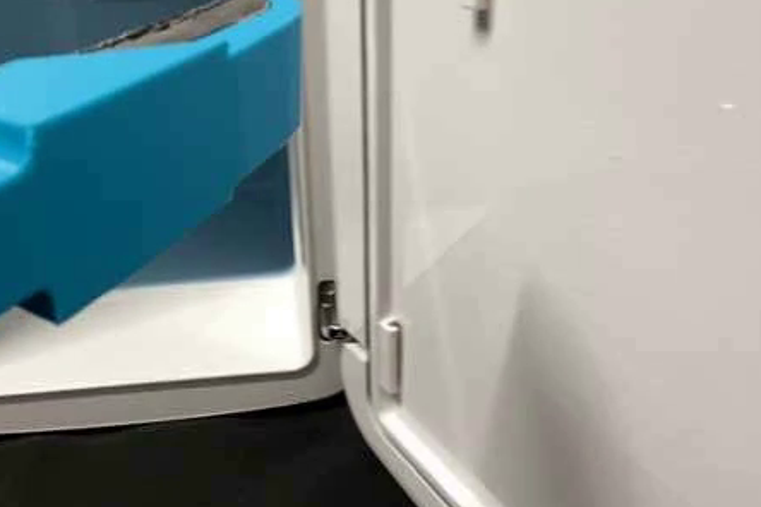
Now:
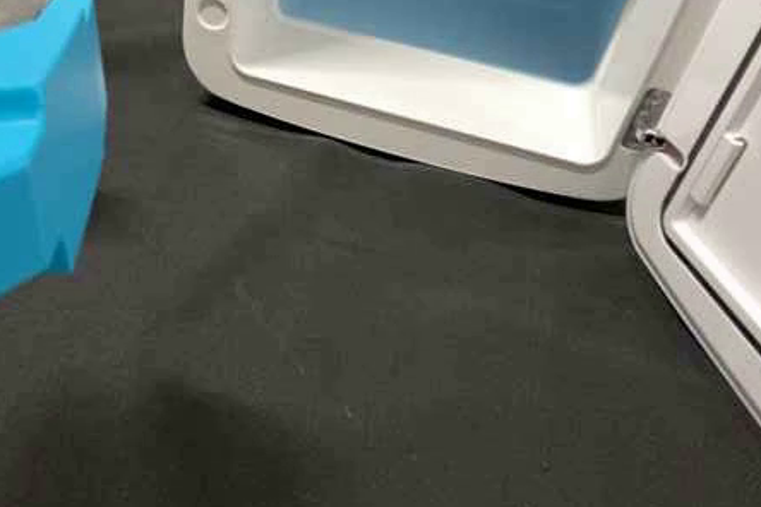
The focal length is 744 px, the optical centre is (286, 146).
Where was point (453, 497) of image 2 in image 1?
out of view
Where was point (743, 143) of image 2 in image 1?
[397, 327]
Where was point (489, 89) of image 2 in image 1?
[197, 312]
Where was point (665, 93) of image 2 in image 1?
[334, 283]
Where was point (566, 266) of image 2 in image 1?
[305, 497]
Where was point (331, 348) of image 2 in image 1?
out of view
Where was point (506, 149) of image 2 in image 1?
[219, 382]
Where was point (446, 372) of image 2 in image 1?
out of view
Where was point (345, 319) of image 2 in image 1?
out of view
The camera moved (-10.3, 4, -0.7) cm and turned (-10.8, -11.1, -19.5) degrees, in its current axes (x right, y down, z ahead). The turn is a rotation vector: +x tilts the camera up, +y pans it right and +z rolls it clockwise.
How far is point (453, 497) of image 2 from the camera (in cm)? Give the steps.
Same point in image 1: out of view, so can't triangulate
Depth by eye ≈ 25.8 cm
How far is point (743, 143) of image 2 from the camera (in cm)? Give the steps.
Same point in image 1: (397, 327)
Lens distortion: small
Without the rotation = (397, 327) rotated by (10.8, 11.1, 19.5) degrees = (497, 241)
Parallax in x = 497 − 743 = -246 px
Pixels from centre = 497 − 286 = 211 px
Depth = (focal length × move right − pixels from centre × move ahead) / parallax = (744 × (-10.3) − 211 × (-0.7)) / (-246) = (-7663.2 − (-147.7)) / (-246) = -7515.5 / (-246) = 30.6 cm
